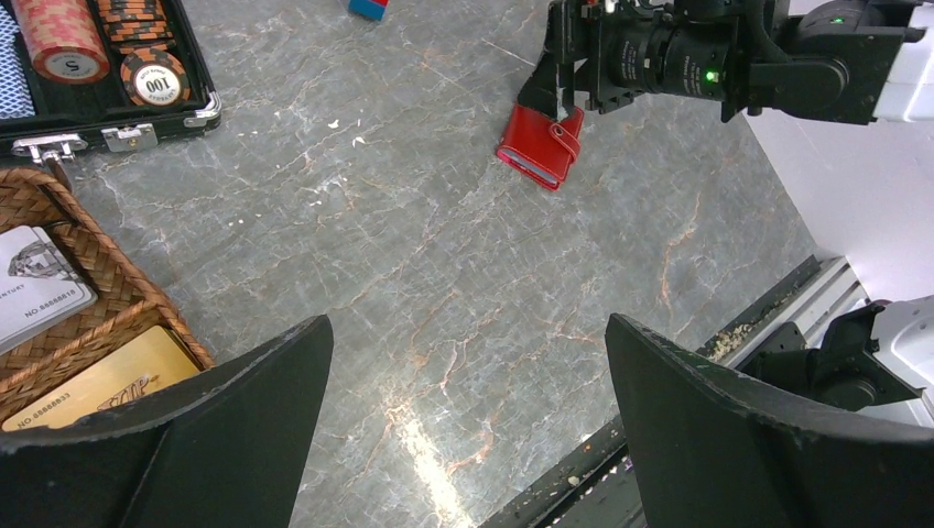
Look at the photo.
Where is the gold card left-right relative to the gripper fingers, and how far? Answer in inches. Round it. Positive means right.
-8

Quick one: depth of the gold card? Answer in inches. Round it.
11

You're trying to reach the card holder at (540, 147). Move left or right?
right

What is the forward (approach-axis) distance from the jaw tips to the card holder? Answer in inches. Round it.
13

